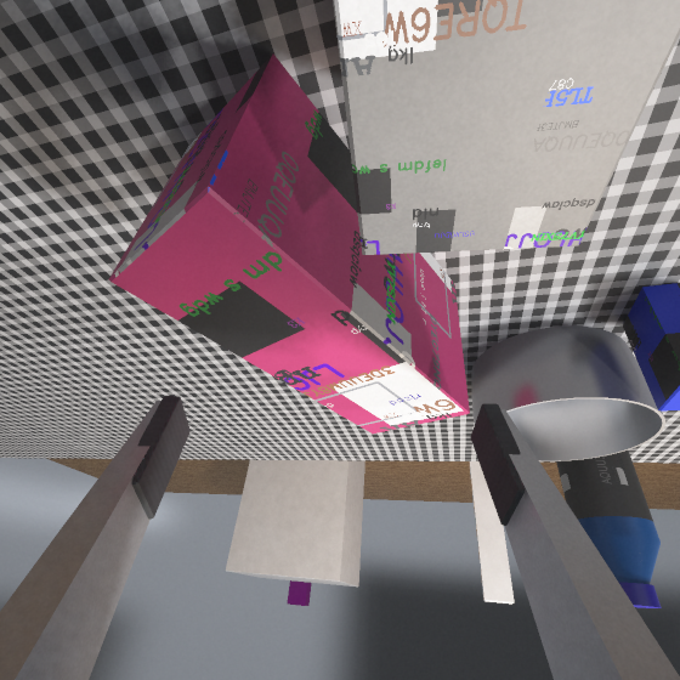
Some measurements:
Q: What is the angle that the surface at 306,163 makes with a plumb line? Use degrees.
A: 0
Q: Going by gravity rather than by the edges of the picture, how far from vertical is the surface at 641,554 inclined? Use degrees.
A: 29
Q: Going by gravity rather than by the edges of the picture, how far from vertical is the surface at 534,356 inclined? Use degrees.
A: 4
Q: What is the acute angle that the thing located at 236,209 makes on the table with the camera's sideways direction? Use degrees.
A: 50
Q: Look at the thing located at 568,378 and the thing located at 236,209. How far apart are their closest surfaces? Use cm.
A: 6
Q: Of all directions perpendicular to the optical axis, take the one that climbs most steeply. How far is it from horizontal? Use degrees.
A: 55
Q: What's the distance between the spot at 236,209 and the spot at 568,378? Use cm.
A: 20
